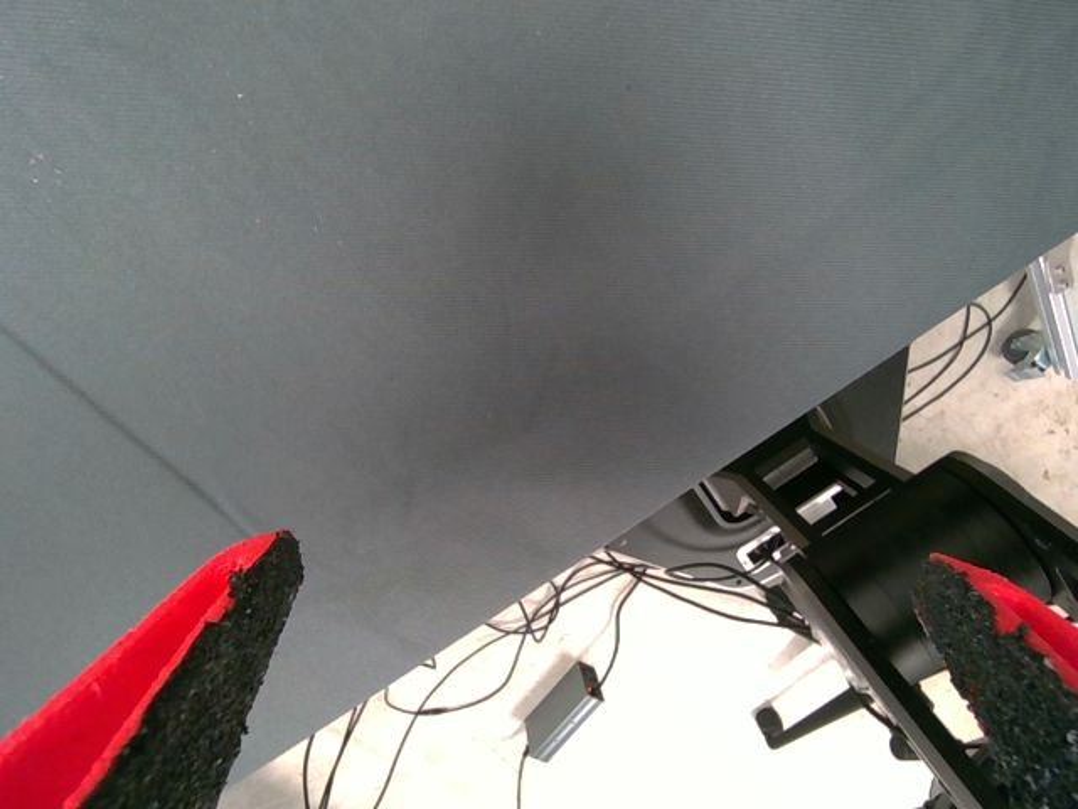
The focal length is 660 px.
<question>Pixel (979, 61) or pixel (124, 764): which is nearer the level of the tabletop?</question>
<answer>The one that's lower is pixel (979, 61).</answer>
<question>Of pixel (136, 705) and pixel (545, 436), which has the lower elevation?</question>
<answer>The one that's lower is pixel (545, 436).</answer>
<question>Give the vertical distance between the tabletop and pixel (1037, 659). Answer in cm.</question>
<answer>Pixel (1037, 659) is 15.2 centimetres above the tabletop.</answer>
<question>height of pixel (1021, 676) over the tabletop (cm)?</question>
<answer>Measured up from the tabletop, pixel (1021, 676) is at 15.1 centimetres.</answer>
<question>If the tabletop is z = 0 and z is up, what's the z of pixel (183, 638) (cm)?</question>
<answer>Relative to the tabletop, the height of pixel (183, 638) is 13.4 centimetres.</answer>
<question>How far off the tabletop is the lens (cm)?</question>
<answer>The camera is 19.5 centimetres above the tabletop.</answer>
